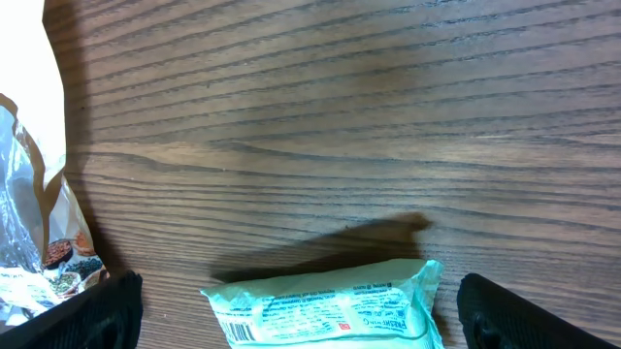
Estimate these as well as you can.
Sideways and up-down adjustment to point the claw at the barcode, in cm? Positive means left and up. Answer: 3.6, -6.9
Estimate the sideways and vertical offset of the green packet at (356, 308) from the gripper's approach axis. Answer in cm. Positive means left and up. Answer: -2.2, -4.2
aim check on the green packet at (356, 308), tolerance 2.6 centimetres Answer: no
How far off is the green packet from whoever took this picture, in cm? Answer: 14.0
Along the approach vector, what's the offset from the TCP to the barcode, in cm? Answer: 4.1
